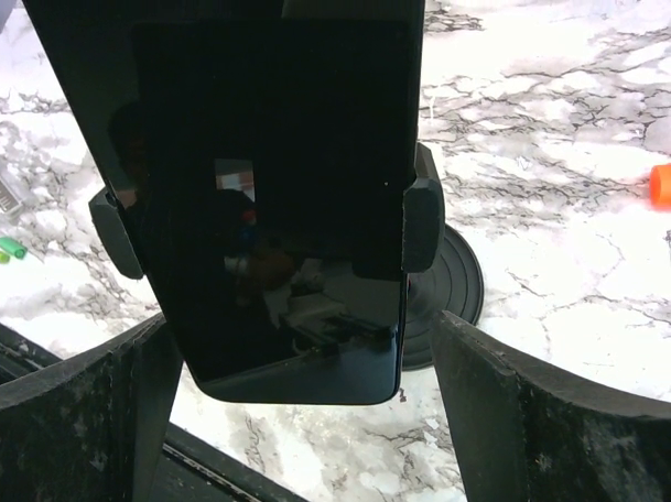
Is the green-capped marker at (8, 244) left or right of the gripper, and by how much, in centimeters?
Left: 30.6cm.
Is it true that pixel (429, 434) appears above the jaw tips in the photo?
No.
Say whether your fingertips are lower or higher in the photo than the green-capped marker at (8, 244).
Lower.
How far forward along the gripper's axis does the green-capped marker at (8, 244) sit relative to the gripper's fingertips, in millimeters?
213mm.
